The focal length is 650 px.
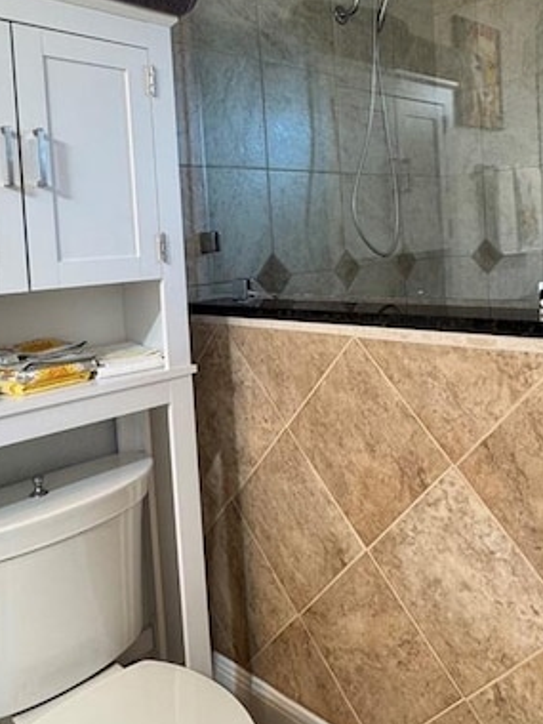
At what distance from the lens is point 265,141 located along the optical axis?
1.82 metres

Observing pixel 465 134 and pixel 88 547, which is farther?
pixel 465 134

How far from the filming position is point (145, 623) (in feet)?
5.74

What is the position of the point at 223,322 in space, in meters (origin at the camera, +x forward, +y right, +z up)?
(1.57, -0.10, 0.11)

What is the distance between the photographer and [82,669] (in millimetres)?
1406

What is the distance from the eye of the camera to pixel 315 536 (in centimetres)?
147

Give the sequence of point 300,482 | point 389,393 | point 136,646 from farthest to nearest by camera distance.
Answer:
point 136,646, point 300,482, point 389,393

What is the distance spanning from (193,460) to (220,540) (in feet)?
1.02

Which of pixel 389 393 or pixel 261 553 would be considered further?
pixel 261 553

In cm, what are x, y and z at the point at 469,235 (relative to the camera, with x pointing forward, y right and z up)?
(174, 56, 36)

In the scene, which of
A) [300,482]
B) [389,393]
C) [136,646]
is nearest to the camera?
[389,393]

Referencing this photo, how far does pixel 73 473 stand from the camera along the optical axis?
1488mm

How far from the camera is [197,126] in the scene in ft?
5.76

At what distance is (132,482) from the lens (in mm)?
1408

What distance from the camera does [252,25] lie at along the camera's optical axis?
5.78ft

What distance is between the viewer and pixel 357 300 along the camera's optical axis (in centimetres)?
152

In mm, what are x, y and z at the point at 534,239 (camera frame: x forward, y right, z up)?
(1533, 669, 314)

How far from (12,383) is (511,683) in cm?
103

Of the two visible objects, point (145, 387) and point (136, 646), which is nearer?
point (145, 387)

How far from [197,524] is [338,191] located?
3.23 feet

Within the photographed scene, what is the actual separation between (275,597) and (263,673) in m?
0.22

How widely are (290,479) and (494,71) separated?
123cm

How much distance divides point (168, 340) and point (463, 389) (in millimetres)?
665
